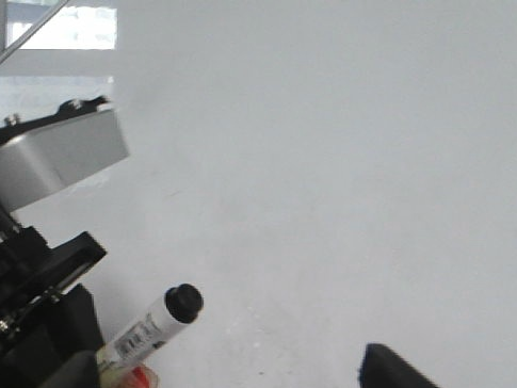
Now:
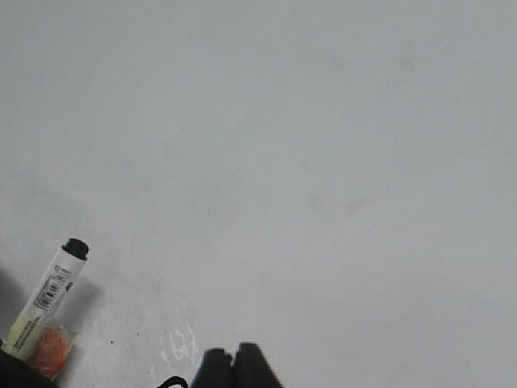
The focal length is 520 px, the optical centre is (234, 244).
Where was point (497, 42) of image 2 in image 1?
out of view
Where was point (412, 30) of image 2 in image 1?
out of view
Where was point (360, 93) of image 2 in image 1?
out of view
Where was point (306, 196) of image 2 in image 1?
[511, 266]
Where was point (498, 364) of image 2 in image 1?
out of view
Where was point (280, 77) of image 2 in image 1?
[493, 129]
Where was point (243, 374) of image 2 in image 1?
on the gripper
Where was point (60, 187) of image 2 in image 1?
[225, 201]
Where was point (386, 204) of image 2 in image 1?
out of view
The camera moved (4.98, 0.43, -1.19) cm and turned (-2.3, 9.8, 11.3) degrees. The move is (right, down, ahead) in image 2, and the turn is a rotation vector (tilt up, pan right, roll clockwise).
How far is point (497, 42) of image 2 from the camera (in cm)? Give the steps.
Same point in image 1: out of view, so can't triangulate
Estimated depth ≈ 28.1 cm
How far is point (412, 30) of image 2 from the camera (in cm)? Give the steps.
Same point in image 1: out of view, so can't triangulate
Estimated depth ≈ 30.5 cm
